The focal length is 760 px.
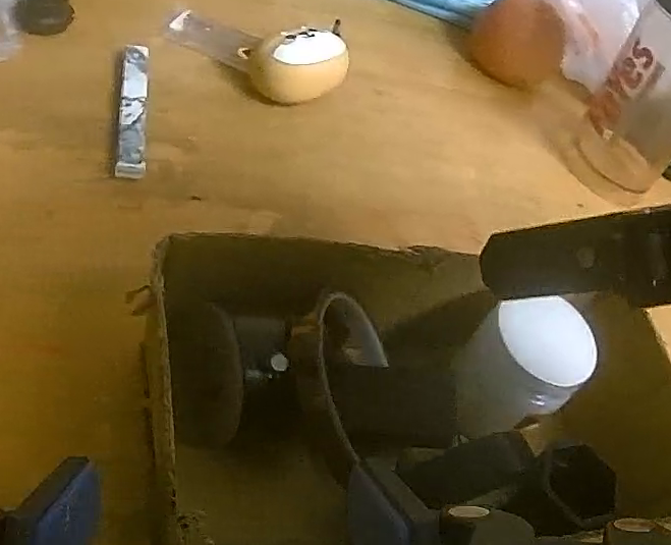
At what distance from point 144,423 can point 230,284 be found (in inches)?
2.82

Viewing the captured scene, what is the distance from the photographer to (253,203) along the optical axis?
42.0cm

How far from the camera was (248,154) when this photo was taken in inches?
17.53

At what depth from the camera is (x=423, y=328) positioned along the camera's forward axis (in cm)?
36.7

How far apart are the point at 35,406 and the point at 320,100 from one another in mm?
294

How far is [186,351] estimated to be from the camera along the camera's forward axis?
29.1cm

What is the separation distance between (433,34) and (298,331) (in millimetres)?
421

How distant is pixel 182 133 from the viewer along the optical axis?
439 millimetres

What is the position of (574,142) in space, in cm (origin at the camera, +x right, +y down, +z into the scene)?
(18.5, -10.0, 55.7)

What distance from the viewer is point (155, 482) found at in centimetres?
27.6

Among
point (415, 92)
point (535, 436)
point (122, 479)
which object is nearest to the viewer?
point (122, 479)

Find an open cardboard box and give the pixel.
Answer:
(177, 420)

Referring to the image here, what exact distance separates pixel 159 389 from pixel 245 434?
7.1cm

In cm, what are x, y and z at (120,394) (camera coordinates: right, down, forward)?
(-9.3, 5.3, 31.7)

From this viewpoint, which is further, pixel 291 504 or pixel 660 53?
pixel 660 53

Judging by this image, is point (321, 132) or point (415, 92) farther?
point (415, 92)

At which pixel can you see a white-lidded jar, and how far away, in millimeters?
(544, 353), 323 millimeters

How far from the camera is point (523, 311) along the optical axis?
33.5 centimetres

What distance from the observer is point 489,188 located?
1.658 ft
